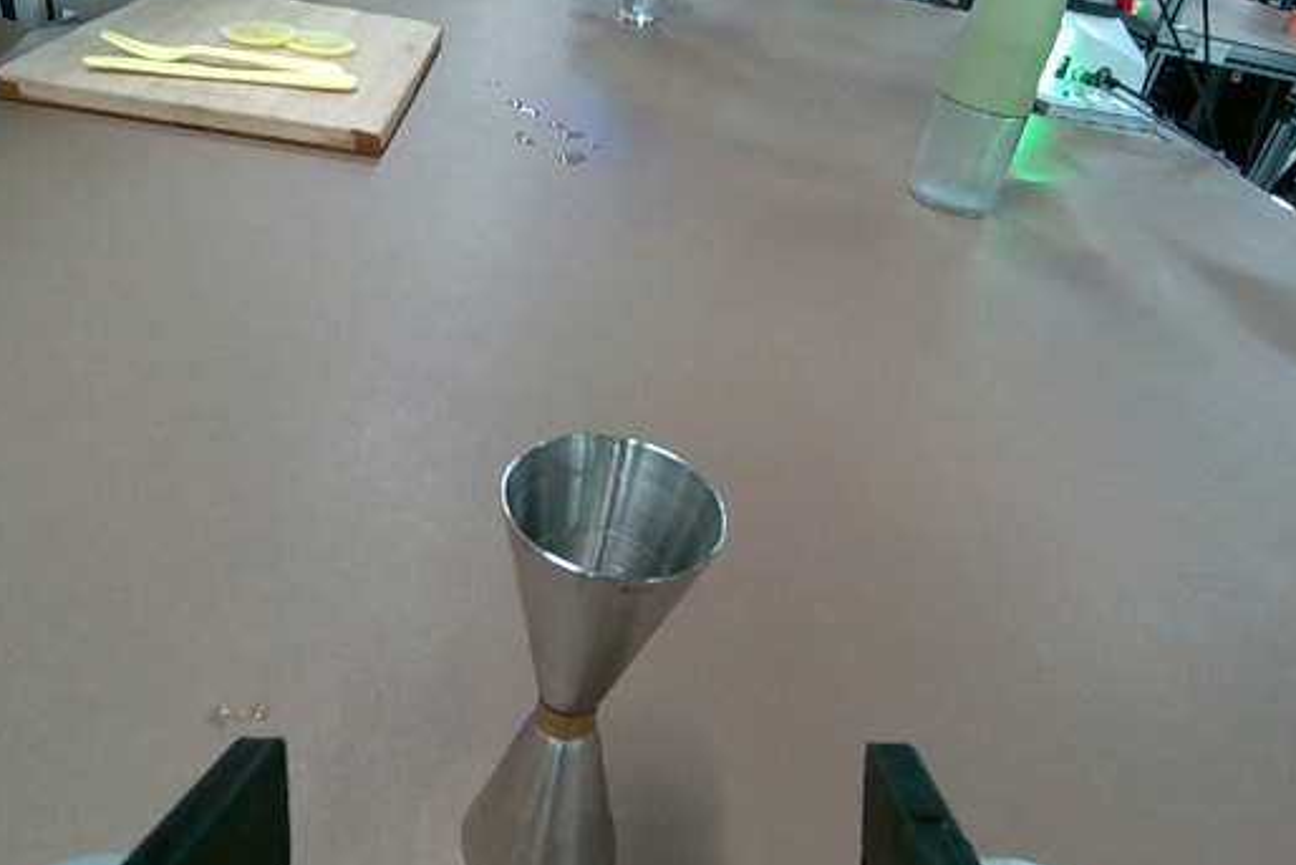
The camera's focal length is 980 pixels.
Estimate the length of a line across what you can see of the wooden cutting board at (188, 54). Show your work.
Actual size ≈ 24.8 cm
Endpoints: (65, 35), (416, 90)
Size in the image = √((416 − 65)² + (90 − 35)²) = 355 px
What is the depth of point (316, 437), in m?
0.389
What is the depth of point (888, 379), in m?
0.524
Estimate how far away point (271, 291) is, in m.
0.478
